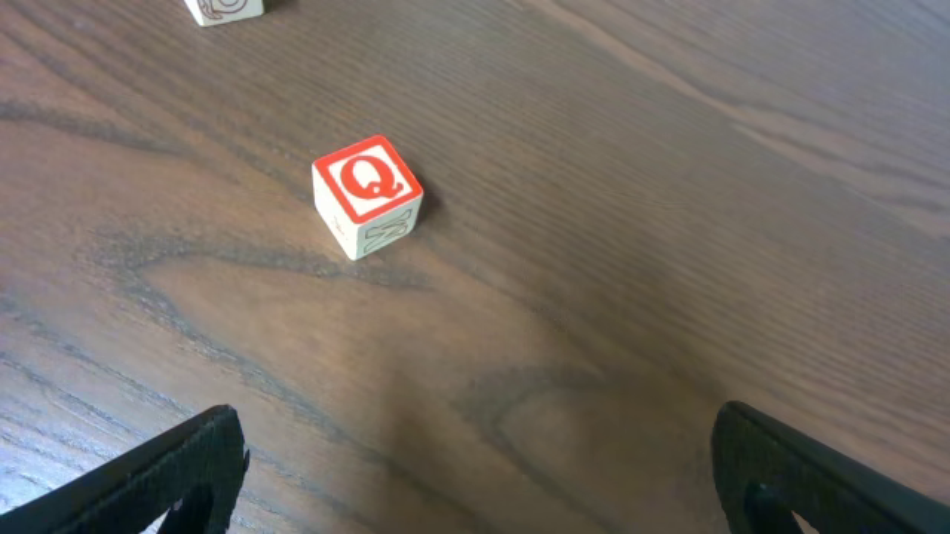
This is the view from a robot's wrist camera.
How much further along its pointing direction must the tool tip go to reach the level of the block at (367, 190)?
3.7 inches
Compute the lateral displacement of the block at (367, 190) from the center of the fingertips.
1.5 inches left
